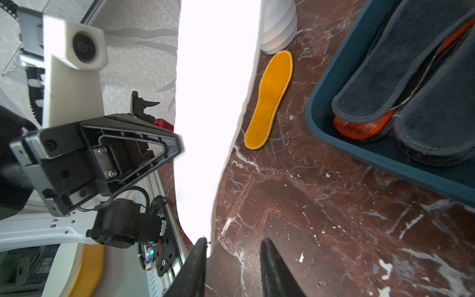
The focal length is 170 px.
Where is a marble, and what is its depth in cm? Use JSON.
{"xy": [367, 235], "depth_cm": 19.3}
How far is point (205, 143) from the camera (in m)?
0.120
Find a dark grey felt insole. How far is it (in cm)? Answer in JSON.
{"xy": [423, 22], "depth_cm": 20.2}
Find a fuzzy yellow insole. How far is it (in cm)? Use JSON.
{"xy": [277, 73], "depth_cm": 38.1}
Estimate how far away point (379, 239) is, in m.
0.186
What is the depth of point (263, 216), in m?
0.281
